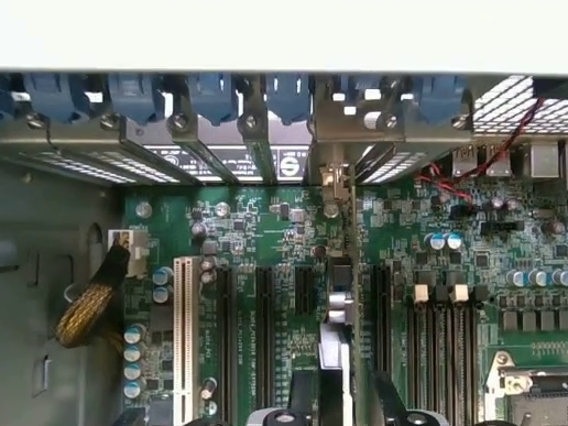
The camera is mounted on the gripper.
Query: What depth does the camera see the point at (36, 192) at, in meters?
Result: 0.169
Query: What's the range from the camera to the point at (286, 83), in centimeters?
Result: 11.1
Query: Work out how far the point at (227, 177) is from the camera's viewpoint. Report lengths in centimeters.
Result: 21.5
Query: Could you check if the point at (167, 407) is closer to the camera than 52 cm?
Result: yep
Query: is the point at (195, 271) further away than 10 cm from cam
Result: yep
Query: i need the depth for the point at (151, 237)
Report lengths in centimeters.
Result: 23.6
